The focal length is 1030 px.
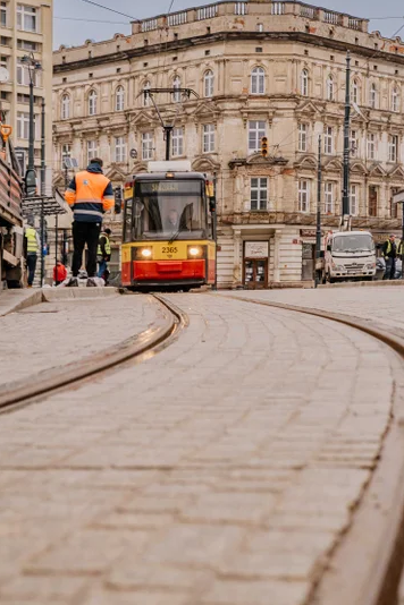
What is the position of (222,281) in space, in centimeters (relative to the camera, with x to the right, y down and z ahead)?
(124, -125, 6121)

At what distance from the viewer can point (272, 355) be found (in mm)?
6912

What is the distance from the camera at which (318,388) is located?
17.1ft

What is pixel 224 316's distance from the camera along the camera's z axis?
1106 cm

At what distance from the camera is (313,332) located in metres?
8.69

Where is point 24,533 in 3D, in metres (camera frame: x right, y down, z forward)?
(-0.44, 0.58, 2.61)

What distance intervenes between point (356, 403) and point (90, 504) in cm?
199

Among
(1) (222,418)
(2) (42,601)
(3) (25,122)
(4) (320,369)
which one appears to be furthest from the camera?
(3) (25,122)

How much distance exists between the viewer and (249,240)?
61.4 m

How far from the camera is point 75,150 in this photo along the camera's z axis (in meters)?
70.8

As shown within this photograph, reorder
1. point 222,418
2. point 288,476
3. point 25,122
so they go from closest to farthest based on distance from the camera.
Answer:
point 288,476 → point 222,418 → point 25,122

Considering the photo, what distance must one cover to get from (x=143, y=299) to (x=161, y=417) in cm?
1152

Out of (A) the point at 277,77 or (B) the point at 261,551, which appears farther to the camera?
(A) the point at 277,77

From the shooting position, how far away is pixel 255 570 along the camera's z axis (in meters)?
2.24

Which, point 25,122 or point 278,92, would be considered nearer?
point 25,122

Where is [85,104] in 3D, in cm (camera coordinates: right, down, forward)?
(-791, -1346, 6988)

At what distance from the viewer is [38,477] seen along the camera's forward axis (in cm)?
329

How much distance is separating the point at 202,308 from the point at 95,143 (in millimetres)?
58155

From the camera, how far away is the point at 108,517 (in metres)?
2.74

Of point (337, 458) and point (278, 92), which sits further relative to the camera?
point (278, 92)

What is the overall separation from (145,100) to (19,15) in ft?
54.4

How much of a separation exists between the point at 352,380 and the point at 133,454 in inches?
83.0

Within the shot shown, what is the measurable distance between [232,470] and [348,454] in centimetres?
43
